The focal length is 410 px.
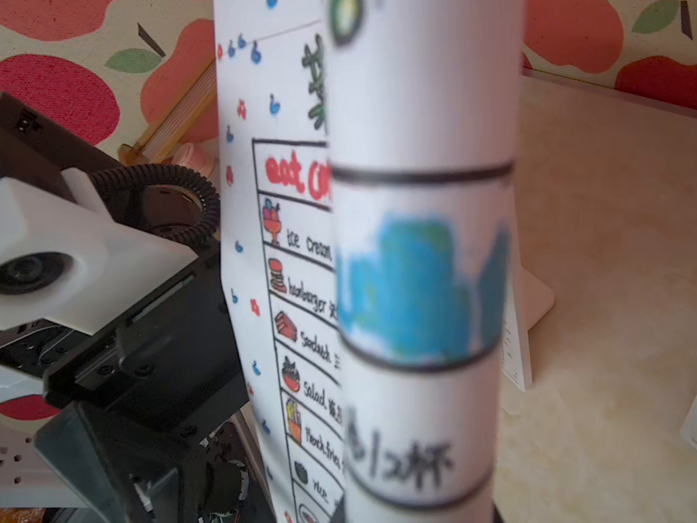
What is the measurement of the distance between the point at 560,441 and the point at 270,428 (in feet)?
1.198

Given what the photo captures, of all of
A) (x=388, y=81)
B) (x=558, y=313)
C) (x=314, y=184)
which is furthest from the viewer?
(x=558, y=313)

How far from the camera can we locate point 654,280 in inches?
16.01

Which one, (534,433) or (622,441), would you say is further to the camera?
(534,433)

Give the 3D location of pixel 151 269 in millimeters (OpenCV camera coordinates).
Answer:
(-77, 3, 178)

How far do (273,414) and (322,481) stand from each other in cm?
3.1

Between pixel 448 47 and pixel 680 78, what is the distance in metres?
0.609

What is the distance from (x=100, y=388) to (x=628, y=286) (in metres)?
0.478

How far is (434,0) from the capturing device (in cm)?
3.7

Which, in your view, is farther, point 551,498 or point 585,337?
point 585,337

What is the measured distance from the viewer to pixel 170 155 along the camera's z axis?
63.7 cm

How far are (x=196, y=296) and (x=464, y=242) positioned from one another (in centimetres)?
16.1

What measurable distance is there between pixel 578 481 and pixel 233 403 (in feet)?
1.212

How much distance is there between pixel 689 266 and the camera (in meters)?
0.390

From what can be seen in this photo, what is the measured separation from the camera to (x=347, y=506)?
5.8cm

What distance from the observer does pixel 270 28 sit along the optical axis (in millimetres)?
130

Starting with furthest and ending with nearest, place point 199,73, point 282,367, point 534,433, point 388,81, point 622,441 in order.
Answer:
point 199,73
point 534,433
point 622,441
point 282,367
point 388,81

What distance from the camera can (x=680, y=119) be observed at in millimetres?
453

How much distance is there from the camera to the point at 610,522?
0.359 metres

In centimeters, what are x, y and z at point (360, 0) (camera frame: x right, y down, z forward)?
(0.1, -2.3, 3.9)

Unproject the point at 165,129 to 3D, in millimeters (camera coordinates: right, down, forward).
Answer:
(-257, -178, 635)

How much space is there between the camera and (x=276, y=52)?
0.129 metres

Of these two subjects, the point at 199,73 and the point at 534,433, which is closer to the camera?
the point at 534,433
